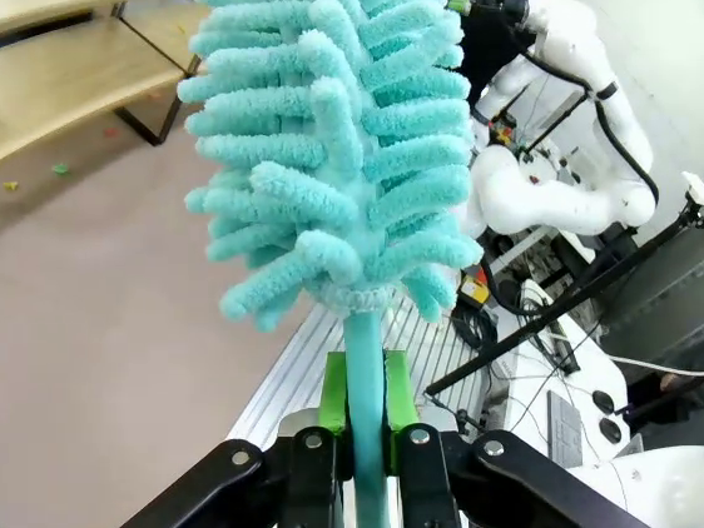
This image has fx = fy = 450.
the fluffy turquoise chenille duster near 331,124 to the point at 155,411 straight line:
54 centimetres
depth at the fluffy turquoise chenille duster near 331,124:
9 centimetres
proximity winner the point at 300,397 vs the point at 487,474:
The point at 487,474
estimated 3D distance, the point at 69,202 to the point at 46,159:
10 centimetres
